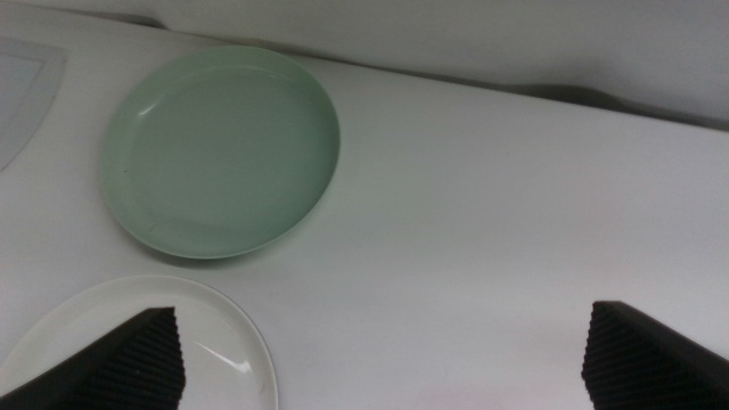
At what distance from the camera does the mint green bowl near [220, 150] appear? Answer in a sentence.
In this image, the depth of the mint green bowl near [220, 150] is roughly 442 millimeters.

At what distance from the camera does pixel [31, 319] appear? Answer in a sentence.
In this image, the depth of pixel [31, 319] is roughly 375 millimeters.

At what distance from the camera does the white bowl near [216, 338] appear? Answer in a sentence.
In this image, the depth of the white bowl near [216, 338] is roughly 374 millimeters.

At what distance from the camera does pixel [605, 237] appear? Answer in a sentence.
In this image, the depth of pixel [605, 237] is roughly 391 millimeters.

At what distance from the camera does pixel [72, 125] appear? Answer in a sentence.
In this image, the depth of pixel [72, 125] is roughly 445 millimeters.

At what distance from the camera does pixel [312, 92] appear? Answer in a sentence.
In this image, the depth of pixel [312, 92] is roughly 456 millimeters.

